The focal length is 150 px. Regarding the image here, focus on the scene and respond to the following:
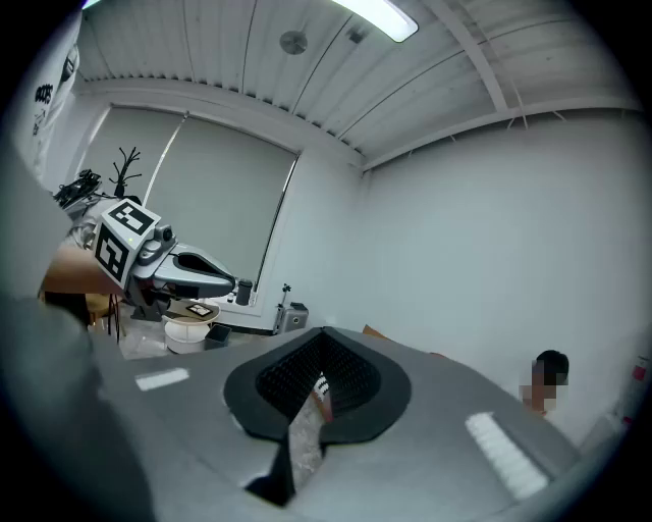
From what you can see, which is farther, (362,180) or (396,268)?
(362,180)

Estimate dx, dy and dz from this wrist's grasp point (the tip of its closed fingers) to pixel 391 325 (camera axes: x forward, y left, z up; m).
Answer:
(1.256, -0.650, -0.616)

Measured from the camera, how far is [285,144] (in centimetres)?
182.1

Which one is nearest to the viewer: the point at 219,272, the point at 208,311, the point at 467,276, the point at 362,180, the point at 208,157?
the point at 219,272

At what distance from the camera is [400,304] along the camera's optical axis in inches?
52.97

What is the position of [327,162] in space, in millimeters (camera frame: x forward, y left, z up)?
(2023, -23, 1374)

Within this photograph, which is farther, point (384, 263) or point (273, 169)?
point (273, 169)

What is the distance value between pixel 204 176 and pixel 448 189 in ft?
8.974

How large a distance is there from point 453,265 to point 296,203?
1828 millimetres

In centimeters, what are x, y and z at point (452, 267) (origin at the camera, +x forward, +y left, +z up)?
(100.9, -100.0, -8.2)

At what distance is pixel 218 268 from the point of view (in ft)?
0.652

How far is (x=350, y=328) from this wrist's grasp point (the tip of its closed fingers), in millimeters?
1947

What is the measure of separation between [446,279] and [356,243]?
4.277ft

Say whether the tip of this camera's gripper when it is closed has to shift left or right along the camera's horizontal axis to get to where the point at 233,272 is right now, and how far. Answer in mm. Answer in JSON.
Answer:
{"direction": "left", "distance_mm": 1203}

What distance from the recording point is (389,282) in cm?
152.2

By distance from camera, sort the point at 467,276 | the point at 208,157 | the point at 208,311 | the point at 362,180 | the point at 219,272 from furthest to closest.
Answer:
the point at 362,180 → the point at 208,157 → the point at 208,311 → the point at 467,276 → the point at 219,272

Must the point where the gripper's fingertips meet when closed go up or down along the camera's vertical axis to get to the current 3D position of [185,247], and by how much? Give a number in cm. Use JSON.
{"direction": "up", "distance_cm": 6.9}

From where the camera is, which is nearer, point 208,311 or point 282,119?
point 208,311

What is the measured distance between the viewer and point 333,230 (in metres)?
2.173

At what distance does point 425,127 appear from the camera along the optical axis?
119.5 centimetres

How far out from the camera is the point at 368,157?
2065mm

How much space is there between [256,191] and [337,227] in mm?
1229

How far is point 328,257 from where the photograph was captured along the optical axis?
2186mm

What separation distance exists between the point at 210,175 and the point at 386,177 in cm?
233.1

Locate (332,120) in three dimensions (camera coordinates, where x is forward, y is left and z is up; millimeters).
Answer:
(1602, -87, 1768)

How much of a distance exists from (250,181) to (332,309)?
2.140 meters

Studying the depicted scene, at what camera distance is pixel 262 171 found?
182.0 cm
